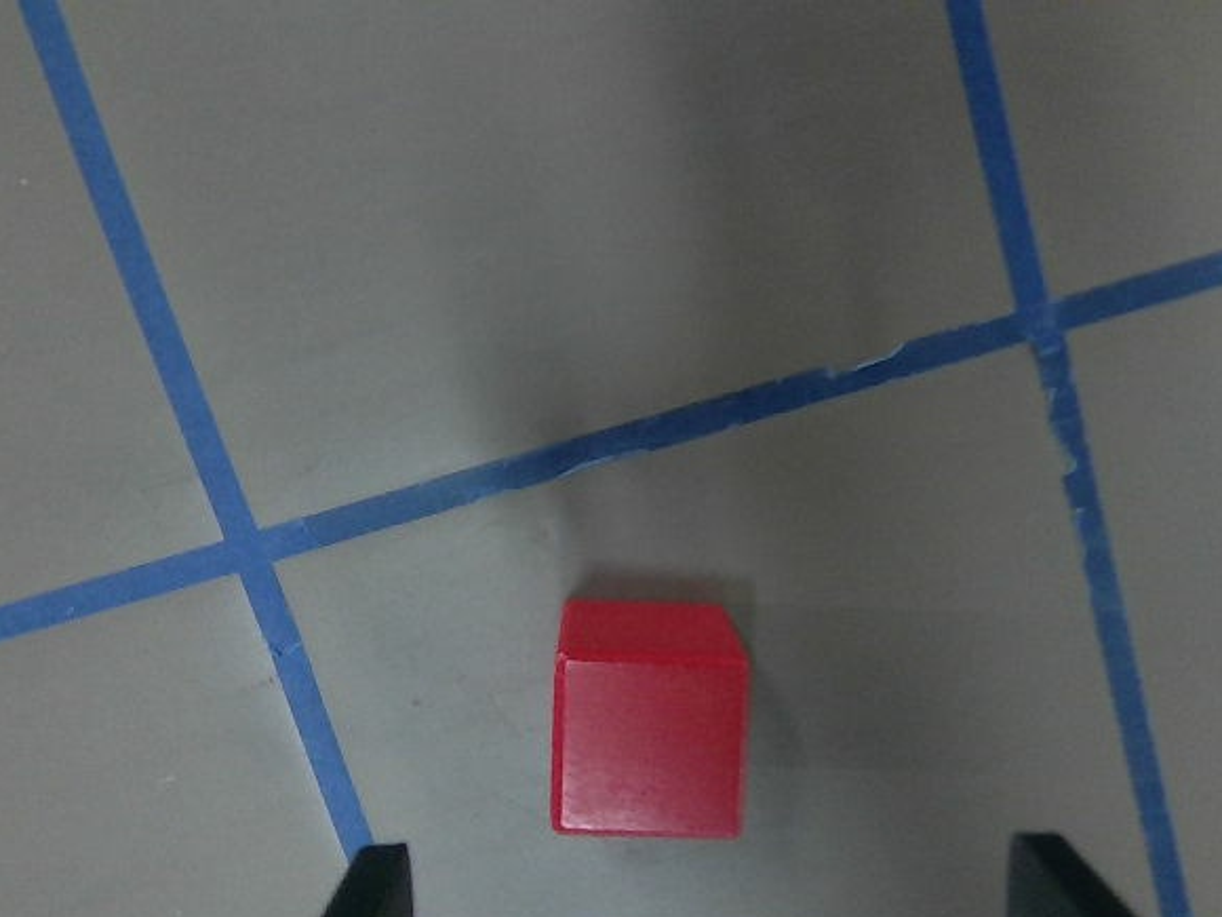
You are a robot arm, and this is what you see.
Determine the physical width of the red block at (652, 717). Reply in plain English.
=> Just about 47 millimetres.
